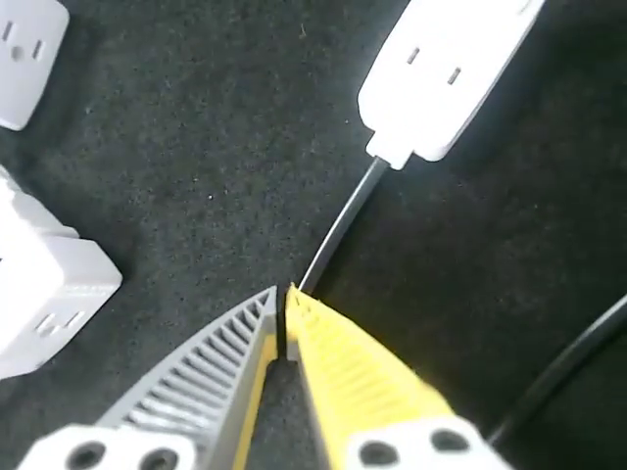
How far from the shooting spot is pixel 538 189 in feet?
0.42

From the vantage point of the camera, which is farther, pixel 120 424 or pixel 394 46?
pixel 394 46

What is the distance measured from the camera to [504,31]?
109 mm

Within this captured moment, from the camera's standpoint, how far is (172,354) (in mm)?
99

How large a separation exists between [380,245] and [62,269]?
9.6cm

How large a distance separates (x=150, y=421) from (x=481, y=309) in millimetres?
92

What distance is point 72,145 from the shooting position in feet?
0.55

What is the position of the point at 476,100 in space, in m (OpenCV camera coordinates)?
(0.041, -0.034, 0.111)

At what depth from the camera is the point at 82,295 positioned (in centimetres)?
14.3

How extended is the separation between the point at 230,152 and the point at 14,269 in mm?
75

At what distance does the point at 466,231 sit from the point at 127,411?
99mm

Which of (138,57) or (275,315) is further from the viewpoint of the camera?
(138,57)

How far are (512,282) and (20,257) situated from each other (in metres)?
0.15

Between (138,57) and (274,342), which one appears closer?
(274,342)

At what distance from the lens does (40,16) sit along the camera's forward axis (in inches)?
6.23

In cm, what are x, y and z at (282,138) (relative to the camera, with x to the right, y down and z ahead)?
(-1.0, -3.3, 14.7)

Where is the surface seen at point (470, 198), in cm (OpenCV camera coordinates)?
(4.7, -1.1, 13.2)

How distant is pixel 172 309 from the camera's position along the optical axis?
0.15 meters

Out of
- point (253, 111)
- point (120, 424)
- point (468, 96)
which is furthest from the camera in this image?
point (253, 111)

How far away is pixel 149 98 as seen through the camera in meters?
0.16

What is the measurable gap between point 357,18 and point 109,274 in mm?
118

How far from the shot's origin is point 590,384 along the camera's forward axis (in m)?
0.12

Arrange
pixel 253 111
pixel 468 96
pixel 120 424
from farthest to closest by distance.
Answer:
pixel 253 111
pixel 468 96
pixel 120 424
